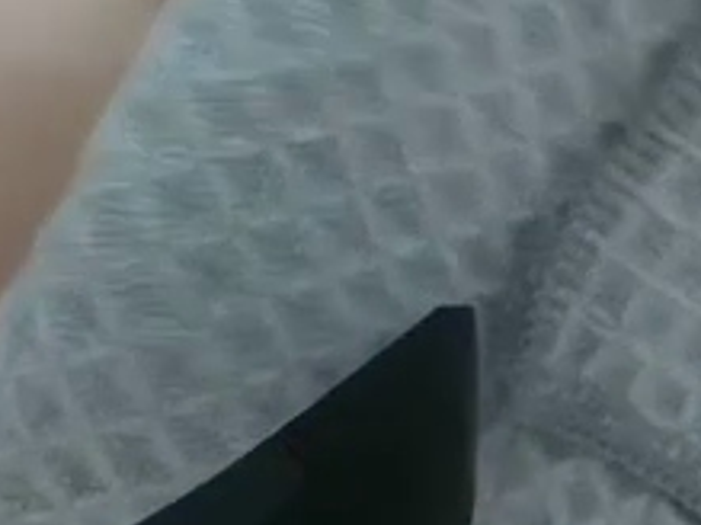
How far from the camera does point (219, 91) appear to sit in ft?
0.336

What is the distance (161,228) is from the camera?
4.18 inches

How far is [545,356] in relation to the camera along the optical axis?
115 mm

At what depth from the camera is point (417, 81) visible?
10.3 cm

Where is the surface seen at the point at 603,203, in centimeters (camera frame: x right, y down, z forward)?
(2.8, -0.6, 11.1)

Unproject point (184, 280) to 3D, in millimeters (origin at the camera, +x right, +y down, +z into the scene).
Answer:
(-16, 1, 108)

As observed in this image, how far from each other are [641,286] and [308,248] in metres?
0.037

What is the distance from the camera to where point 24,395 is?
0.363 feet

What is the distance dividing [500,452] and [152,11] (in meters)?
0.061

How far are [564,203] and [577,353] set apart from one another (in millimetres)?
17

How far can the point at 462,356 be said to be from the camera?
0.094 m

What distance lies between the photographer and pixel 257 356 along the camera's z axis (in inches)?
4.39

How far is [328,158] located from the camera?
105mm

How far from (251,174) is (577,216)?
35 mm

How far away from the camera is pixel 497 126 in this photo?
0.106 meters

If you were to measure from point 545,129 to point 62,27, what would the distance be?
0.169ft

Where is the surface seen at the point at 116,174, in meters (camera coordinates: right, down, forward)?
(-0.022, -0.009, 0.104)

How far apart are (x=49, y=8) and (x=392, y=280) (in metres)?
0.045
